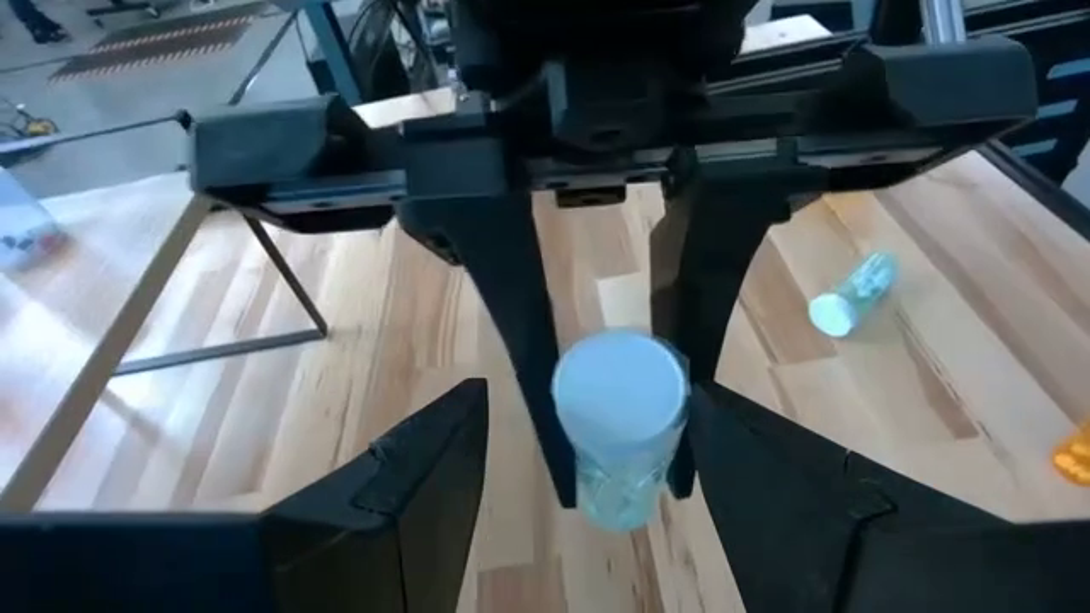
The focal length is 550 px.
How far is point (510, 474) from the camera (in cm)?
31.0
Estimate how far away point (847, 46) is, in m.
0.54
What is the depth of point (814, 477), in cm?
6.7
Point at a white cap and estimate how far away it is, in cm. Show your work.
Location: (835, 315)
Edges: (815, 297), (849, 331)
Size in pixels = √((849 - 815)² + (331 - 297)²) = 48 px
Actual size ≈ 2.7 cm
Depth = focal length · actual size / size in pixels = 550 · 2.7 / 48 = 30.9 cm
